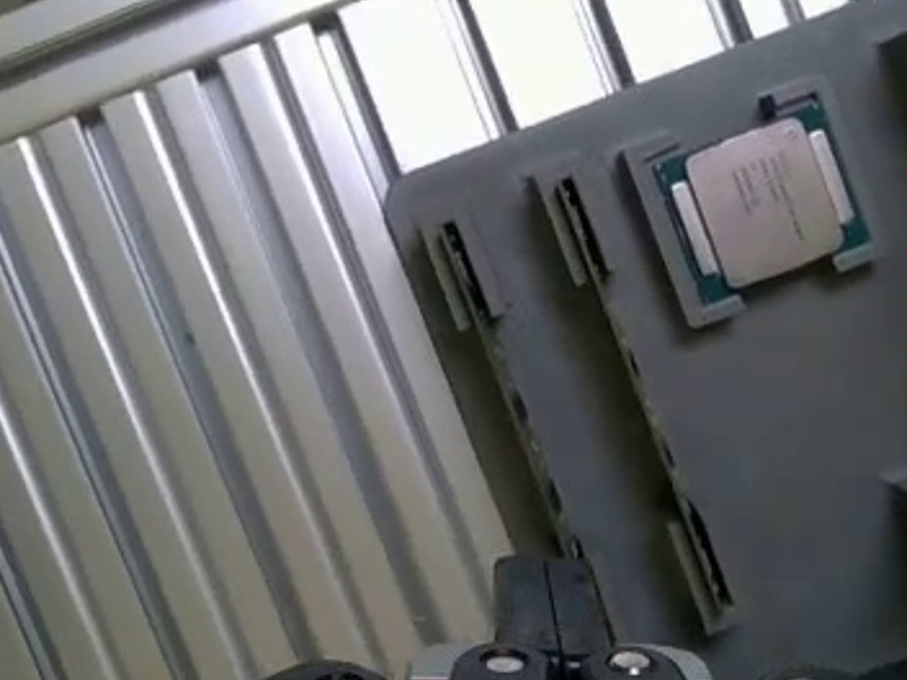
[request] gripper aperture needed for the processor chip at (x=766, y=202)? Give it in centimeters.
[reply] About 3.9cm, judging by the image.
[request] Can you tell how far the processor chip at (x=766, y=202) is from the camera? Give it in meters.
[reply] Roughly 0.300m from the viewpoint.
